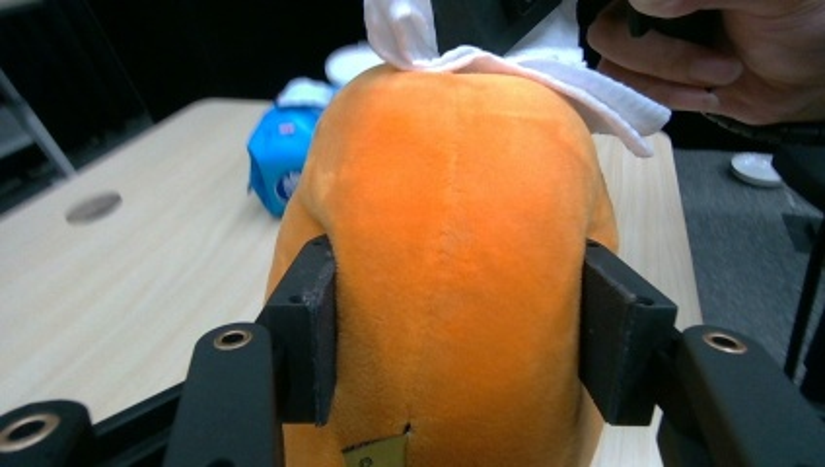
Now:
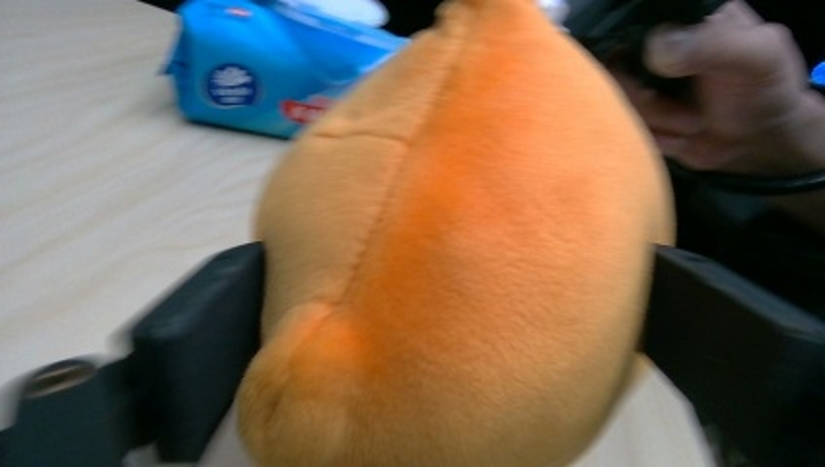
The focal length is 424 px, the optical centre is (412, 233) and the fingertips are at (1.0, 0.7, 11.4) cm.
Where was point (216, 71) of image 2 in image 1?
[283, 178]
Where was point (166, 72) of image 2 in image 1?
[250, 189]
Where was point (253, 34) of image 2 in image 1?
[299, 142]
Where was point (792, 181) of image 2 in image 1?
out of view
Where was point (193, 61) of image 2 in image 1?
[264, 176]
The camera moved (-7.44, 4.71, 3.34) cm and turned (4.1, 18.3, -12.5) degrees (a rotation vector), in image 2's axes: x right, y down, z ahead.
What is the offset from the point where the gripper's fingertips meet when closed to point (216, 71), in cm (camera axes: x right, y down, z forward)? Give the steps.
In image 1: (283, 178)
Lens distortion: small
Corrected for the turn = (283, 178) rotated by (-4.1, -18.3, 12.5) degrees = (131, 155)
Parallax in x = 131 - 216 = -85 px
Pixels from centre = 131 - 412 = -281 px
Depth = (focal length * move right - pixels from centre * move ahead) / parallax = (424 * (-7.44) - (-281) * 3.34) / (-85) = (-3154.56 - (-938.54)) / (-85) = -2216.02 / (-85) = 26.1 cm
Right of the camera ~ -12.1 cm
Down from the camera ~ -10.1 cm
From the fingertips = (right, down, depth) - fingertips = (-12.1, -10.1, 26.1) - (1.0, 0.7, 11.4) = (-13.1, -10.8, 14.7) cm
Would the fingertips close on that exact spot? no
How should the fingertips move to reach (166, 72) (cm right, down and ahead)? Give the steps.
In image 1: (250, 189)
Lens distortion: small
Corrected for the turn = (250, 189) rotated by (-4.1, -18.3, 12.5) degrees = (84, 157)
Parallax in y = 157 - 72 = 85 px
Pixels from centre = 157 - 233 = -76 px
Depth = (focal length * move down - pixels from centre * move ahead) / parallax = (424 * 4.71 - (-76) * 3.34) / 85 = (1997.04 - (-253.84)) / 85 = 2250.88 / 85 = 26.5 cm
Right of the camera ~ -15.5 cm
Down from the camera ~ -10.2 cm
From the fingertips = (right, down, depth) - fingertips = (-15.5, -10.2, 26.5) - (1.0, 0.7, 11.4) = (-16.5, -10.9, 15.1) cm
Would the fingertips close on that exact spot? no
